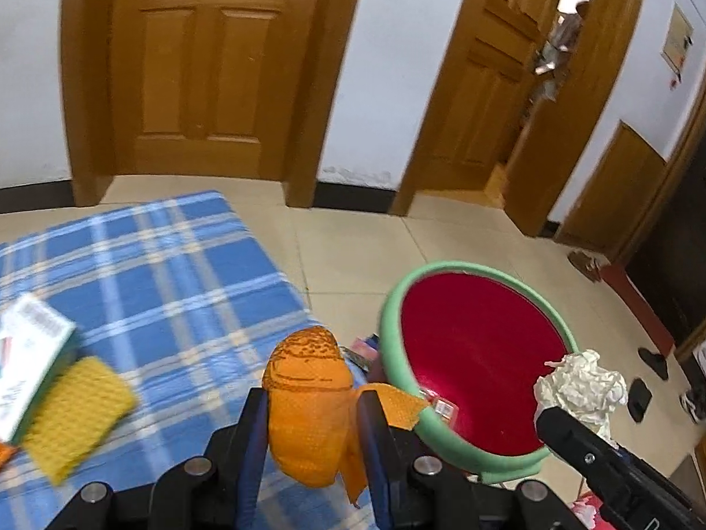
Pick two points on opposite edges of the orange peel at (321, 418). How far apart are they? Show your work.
Actual size ≈ 3.9 cm
Edge pixels: (283, 472), (352, 376)
Size in the image = √((352 − 283)² + (472 − 376)²) = 118 px
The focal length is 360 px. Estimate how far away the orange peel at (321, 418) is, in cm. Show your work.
Distance from the camera = focal length × actual size / size in the image = 360 × 3.9 / 118 = 11.9 cm
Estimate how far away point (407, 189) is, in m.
1.407
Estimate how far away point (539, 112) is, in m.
1.531
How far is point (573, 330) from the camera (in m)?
1.245
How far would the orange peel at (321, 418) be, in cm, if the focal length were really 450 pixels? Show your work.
Distance from the camera = focal length × actual size / size in the image = 450 × 3.9 / 118 = 14.9 cm
